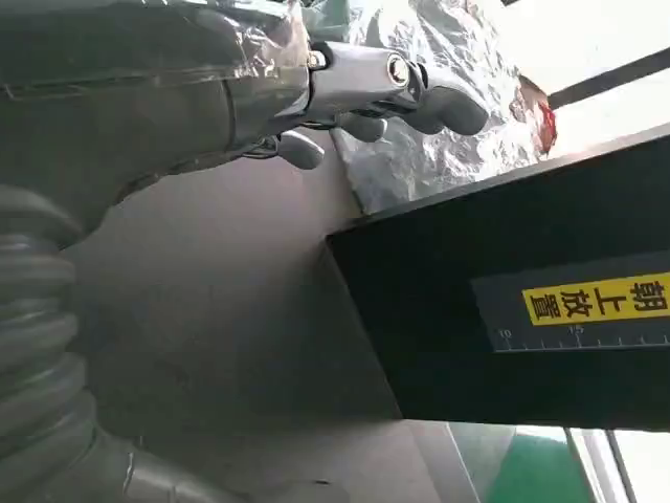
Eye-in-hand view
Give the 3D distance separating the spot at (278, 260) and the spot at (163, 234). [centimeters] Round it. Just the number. 7
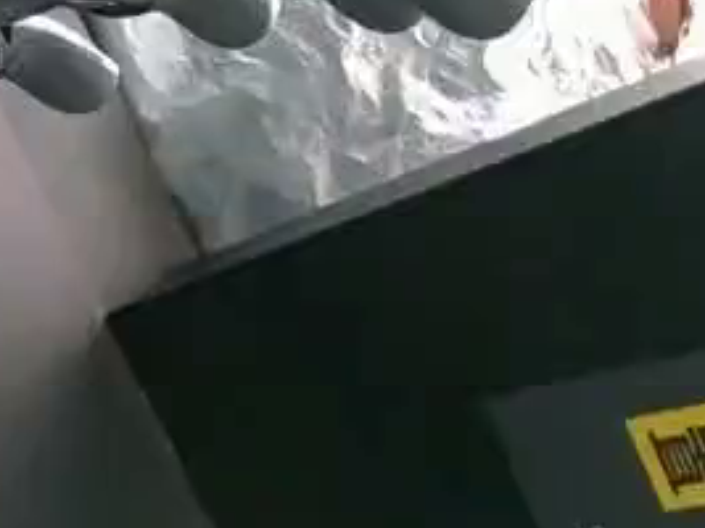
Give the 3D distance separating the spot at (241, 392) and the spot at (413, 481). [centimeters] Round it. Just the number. 5
